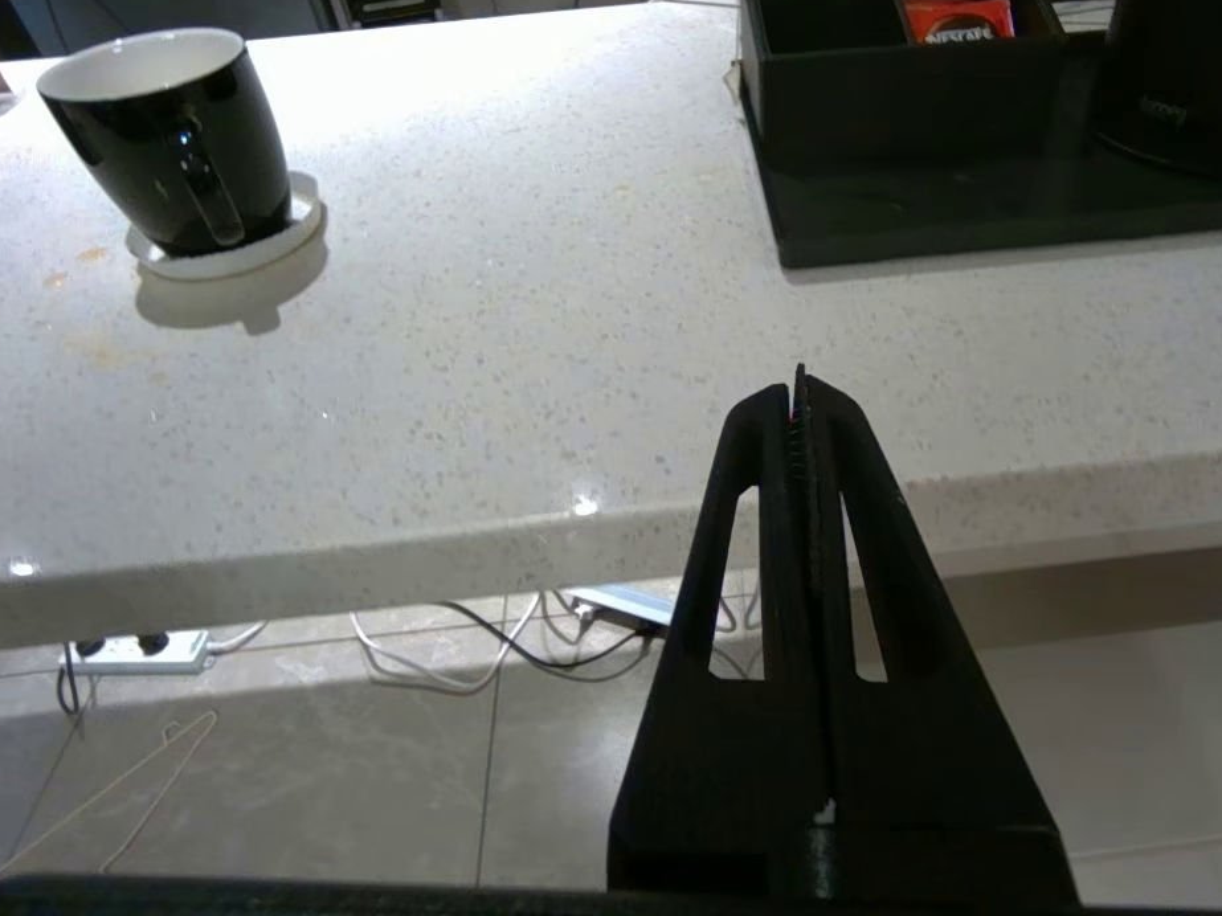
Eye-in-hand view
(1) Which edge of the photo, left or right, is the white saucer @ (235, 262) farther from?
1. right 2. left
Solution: 1. right
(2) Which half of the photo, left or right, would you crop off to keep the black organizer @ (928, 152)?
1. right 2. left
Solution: 2. left
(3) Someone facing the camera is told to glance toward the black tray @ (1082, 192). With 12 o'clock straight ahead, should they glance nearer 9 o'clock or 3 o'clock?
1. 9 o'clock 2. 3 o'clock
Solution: 1. 9 o'clock
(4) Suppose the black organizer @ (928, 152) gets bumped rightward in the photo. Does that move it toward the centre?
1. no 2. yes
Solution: 1. no
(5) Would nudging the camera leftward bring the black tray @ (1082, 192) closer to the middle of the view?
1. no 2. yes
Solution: 1. no
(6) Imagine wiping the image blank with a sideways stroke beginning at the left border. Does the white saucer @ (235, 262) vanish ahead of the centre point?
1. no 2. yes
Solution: 2. yes
